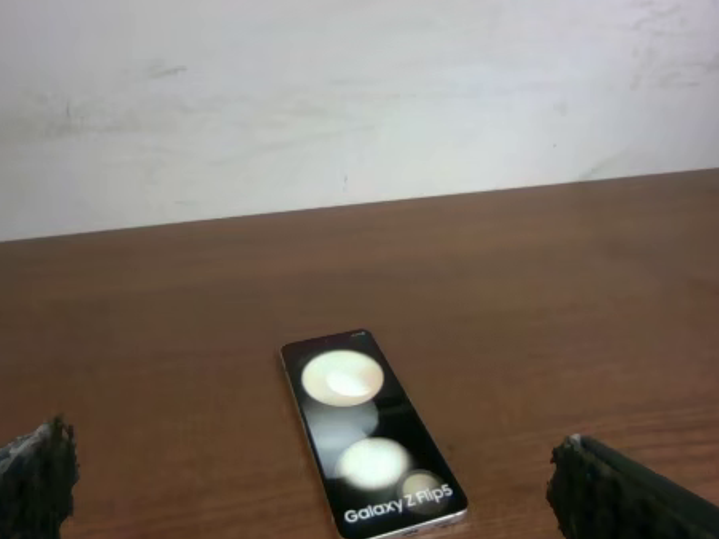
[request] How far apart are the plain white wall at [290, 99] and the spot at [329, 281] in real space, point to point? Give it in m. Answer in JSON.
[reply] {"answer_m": 0.218}
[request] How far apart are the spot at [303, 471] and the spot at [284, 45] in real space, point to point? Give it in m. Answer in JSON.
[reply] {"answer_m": 0.427}
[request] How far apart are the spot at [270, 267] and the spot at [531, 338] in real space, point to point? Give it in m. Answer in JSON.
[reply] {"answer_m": 0.247}
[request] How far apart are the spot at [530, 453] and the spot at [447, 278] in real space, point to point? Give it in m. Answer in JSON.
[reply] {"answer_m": 0.204}
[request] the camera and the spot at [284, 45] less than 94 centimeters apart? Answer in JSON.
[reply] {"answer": true}
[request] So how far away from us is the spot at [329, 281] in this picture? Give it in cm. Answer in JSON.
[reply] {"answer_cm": 47.9}
